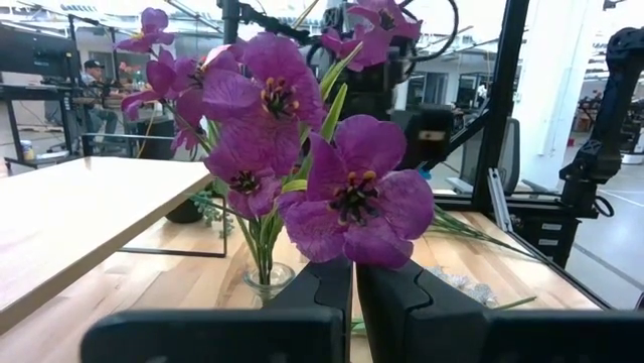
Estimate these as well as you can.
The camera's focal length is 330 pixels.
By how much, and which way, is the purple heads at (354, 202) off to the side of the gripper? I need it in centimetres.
left by 0.2 centimetres
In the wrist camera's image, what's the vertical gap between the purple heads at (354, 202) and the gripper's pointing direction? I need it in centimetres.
up by 2.0 centimetres
